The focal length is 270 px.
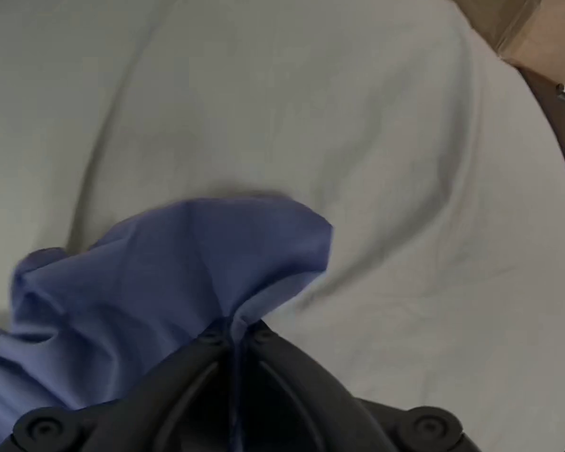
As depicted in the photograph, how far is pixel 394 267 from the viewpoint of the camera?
0.14m

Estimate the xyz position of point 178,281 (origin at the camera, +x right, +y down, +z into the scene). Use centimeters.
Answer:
(-5.0, 2.8, 12.4)

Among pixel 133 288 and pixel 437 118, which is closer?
pixel 133 288

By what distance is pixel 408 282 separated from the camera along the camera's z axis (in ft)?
0.46

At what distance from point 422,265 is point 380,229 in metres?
0.03

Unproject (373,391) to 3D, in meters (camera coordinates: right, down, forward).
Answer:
(0.053, 0.089, 0.126)

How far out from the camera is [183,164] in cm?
13.9

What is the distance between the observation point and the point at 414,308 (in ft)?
0.45

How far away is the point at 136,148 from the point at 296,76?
11.4cm

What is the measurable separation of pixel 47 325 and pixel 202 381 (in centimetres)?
11.7

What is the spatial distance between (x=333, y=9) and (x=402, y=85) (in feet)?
0.32

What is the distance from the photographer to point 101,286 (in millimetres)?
117

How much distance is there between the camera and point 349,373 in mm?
127

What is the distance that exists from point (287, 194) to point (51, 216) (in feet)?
0.47

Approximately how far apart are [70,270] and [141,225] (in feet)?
0.16

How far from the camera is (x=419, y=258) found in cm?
14.5

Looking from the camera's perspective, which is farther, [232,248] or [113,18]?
[113,18]

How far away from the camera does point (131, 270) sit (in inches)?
4.75

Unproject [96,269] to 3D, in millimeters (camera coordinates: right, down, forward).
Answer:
(-95, 25, 116)

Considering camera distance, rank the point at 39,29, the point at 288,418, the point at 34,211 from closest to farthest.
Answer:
the point at 288,418, the point at 34,211, the point at 39,29

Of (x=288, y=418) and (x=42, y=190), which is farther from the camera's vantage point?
(x=42, y=190)

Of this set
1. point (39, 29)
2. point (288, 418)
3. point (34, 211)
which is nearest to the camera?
point (288, 418)

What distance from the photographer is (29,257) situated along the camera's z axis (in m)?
0.11
